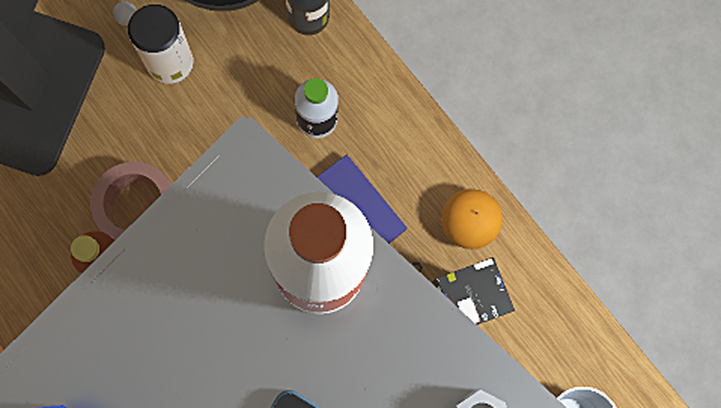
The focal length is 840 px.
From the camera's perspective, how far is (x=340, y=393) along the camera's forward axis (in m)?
0.559

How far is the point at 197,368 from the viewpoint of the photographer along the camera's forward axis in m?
0.559

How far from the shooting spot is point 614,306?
1.970m

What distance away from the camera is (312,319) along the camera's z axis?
56.8cm

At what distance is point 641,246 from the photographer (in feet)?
6.569

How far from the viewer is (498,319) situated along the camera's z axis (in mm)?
1133

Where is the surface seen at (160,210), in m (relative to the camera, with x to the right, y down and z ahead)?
(-0.138, 0.004, 0.579)

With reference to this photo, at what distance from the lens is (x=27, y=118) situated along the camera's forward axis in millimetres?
1154

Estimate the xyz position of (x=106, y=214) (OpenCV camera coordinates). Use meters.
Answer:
(-0.333, 0.014, 1.097)

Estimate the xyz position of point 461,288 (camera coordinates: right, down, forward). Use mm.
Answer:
(113, 95, 940)

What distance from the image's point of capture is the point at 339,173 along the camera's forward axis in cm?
114.0

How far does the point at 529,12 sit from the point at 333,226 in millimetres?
1805

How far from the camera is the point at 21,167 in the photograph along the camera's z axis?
1139 mm
